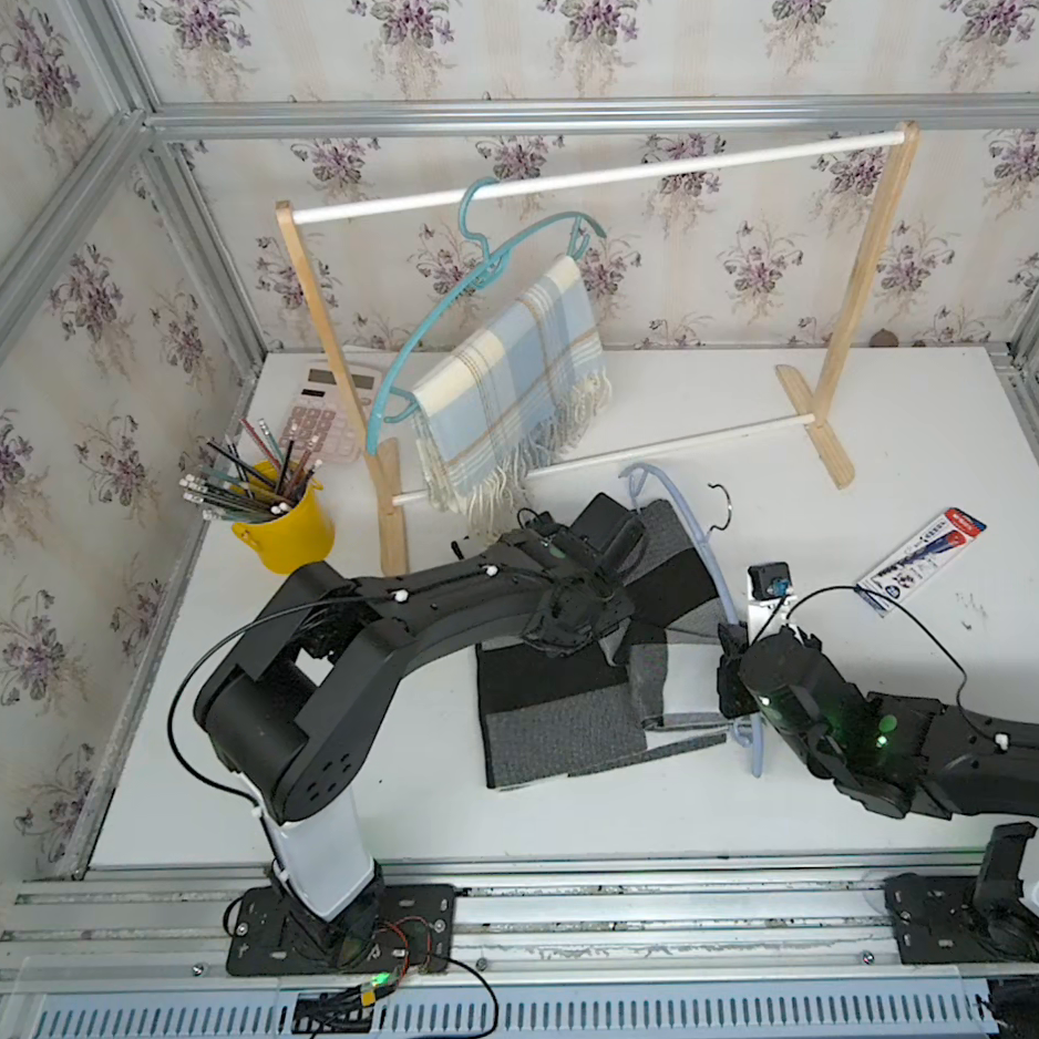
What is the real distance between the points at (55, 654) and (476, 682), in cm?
43.2
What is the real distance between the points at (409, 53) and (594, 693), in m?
0.759
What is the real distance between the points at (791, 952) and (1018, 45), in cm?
98.9
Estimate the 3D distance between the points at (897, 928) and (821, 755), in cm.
25.4
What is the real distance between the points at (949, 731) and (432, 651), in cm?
37.6
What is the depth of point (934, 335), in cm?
127.0
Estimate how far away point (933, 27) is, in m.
0.920
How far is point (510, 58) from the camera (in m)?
0.946
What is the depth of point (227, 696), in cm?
48.7
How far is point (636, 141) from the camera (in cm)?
102.8
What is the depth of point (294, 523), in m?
0.922
